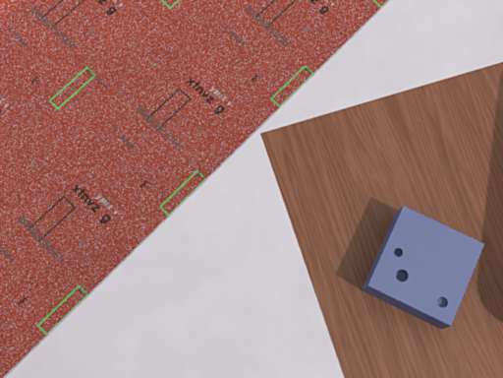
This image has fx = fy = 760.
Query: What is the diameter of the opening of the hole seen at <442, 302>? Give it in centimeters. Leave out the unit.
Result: 0.9
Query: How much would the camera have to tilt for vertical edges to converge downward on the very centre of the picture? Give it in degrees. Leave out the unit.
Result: 16
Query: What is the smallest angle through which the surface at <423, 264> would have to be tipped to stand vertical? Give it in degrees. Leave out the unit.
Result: 90
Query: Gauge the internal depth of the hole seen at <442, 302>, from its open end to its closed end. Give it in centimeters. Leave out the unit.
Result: 0.5
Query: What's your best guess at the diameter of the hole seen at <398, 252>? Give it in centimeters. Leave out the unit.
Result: 0.7
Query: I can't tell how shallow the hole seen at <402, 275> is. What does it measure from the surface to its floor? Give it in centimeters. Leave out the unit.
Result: 0.9
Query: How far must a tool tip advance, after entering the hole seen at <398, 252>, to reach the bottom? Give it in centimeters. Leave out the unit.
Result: 0.7
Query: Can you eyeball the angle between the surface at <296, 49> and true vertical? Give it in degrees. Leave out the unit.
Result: 90
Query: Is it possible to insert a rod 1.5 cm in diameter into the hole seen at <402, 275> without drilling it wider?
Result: No.
